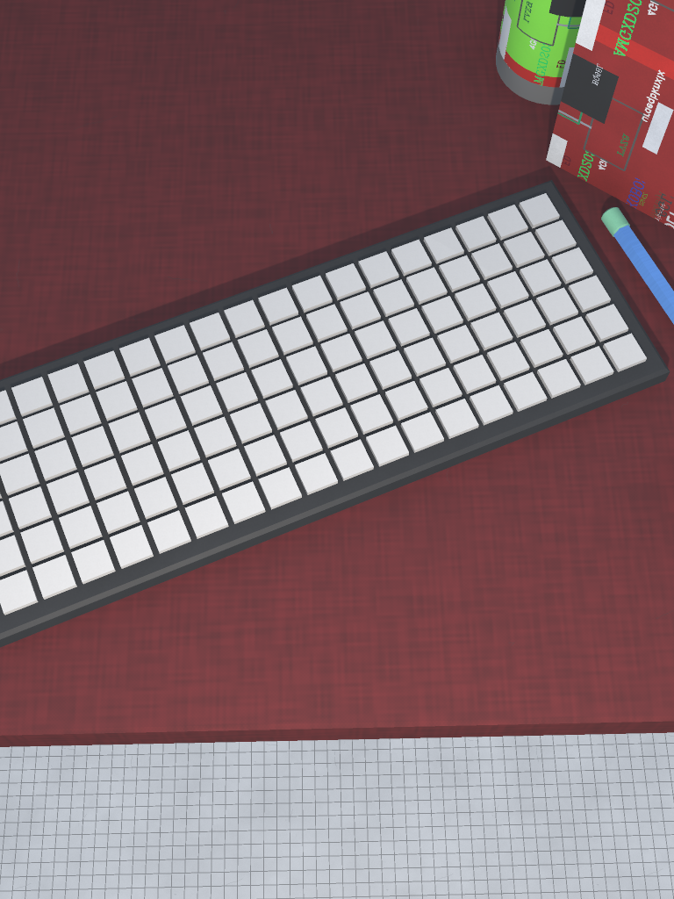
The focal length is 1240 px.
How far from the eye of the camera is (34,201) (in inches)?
27.01

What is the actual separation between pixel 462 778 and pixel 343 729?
68.0 cm

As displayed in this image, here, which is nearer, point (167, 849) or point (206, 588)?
point (206, 588)

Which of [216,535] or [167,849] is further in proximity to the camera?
[167,849]

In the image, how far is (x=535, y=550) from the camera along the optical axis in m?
0.60

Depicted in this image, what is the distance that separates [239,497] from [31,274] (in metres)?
0.18

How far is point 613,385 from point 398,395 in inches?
4.28

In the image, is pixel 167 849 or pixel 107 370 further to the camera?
pixel 167 849

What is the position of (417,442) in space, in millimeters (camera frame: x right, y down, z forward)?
(39, -3, 607)

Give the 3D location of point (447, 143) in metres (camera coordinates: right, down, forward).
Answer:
(0.063, -0.174, 0.704)

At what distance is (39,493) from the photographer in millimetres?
594

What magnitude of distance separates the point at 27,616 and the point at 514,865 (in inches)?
29.63

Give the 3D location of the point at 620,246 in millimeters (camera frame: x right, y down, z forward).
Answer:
(154, -110, 669)

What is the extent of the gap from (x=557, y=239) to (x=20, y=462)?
301mm

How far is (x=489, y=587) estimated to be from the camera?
23.37 inches

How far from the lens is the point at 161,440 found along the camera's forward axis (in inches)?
24.01

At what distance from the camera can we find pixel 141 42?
2.408 feet

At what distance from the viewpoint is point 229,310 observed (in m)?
0.64

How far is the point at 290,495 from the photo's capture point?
0.59m

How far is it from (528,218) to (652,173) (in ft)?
0.23

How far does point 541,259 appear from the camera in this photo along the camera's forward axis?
655 mm

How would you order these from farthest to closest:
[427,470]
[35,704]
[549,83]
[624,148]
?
[549,83] → [624,148] → [427,470] → [35,704]

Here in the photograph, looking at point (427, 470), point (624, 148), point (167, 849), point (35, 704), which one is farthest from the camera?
point (167, 849)
